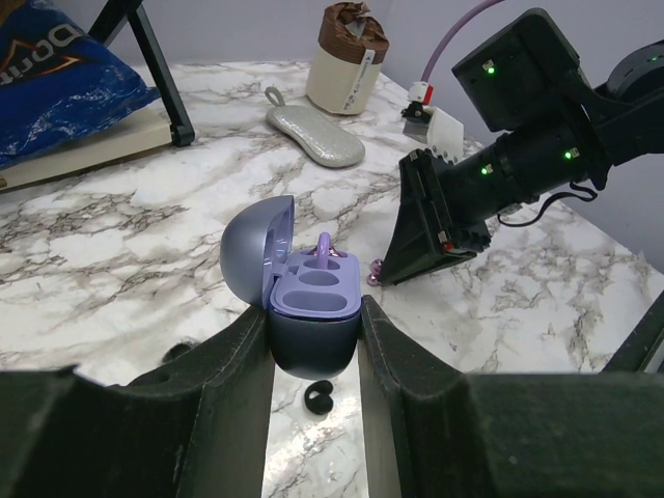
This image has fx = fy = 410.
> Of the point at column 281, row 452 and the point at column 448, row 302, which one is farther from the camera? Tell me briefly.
That's the point at column 448, row 302.
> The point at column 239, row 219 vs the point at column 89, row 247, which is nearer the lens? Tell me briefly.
Looks like the point at column 239, row 219.
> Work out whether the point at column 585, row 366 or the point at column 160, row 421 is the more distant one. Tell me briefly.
The point at column 585, row 366.
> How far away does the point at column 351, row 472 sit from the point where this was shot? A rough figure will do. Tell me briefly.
0.28 m.
